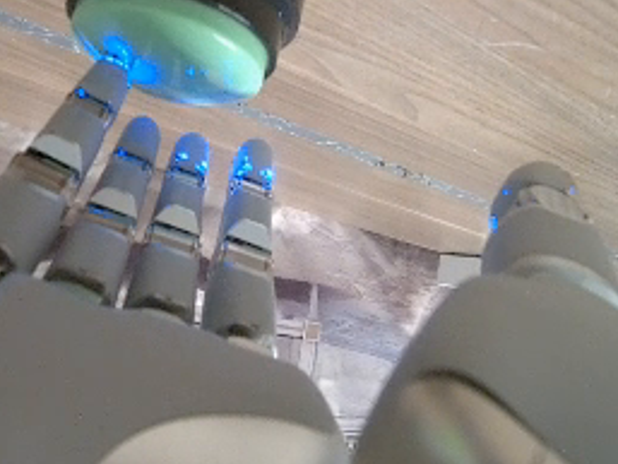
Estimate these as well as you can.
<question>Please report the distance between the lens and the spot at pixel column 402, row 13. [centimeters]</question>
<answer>About 19.7 cm from the camera.</answer>
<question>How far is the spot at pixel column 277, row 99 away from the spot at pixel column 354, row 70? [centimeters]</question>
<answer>Just about 6.4 cm.</answer>
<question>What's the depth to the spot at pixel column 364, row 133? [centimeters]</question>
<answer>The spot at pixel column 364, row 133 sits about 34.4 cm away.</answer>
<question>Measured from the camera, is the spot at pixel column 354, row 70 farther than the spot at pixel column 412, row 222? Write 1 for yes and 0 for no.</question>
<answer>0</answer>
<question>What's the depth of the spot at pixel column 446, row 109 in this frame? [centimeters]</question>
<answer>I'd estimate 28.6 cm.</answer>
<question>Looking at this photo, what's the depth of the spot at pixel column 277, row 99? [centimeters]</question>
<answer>Looks like 30.1 cm.</answer>
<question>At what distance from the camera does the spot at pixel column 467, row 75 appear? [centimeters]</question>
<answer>It's roughly 24.3 cm from the lens.</answer>
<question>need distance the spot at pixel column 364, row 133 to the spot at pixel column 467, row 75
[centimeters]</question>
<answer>Estimated: 10.7 cm.</answer>
